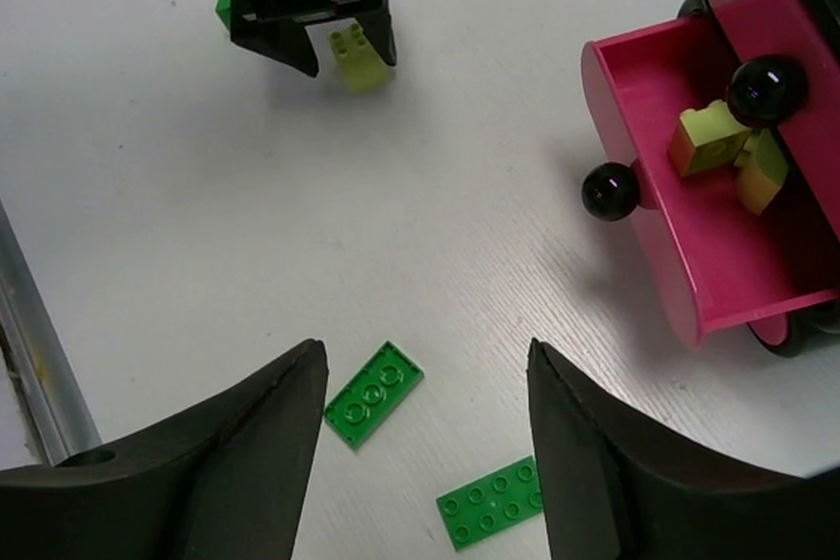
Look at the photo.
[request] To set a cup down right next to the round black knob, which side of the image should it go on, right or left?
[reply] right
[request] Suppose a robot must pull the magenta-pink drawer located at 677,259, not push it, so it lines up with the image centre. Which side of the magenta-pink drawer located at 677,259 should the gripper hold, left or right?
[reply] left
